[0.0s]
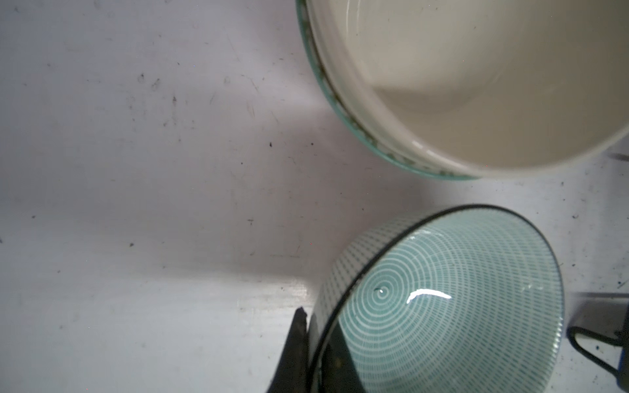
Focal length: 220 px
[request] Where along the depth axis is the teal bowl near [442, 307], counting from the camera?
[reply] 12.3 cm
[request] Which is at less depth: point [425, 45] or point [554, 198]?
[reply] point [425, 45]
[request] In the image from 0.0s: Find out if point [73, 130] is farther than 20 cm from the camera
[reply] no
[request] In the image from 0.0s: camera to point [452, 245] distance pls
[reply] 10.9 cm
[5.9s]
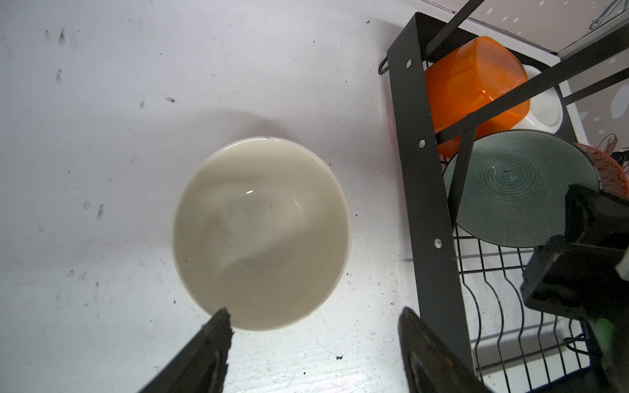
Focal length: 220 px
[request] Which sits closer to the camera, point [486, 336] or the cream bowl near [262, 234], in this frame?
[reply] the cream bowl near [262, 234]
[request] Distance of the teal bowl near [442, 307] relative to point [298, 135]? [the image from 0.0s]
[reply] 12.1 cm
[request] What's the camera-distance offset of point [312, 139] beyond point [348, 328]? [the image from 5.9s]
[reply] 3.6 cm
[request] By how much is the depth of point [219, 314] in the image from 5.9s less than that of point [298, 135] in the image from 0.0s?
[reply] 3.5 cm
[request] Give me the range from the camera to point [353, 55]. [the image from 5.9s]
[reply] 30.7 cm
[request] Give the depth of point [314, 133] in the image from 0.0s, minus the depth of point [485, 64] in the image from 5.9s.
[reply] -9.6 cm
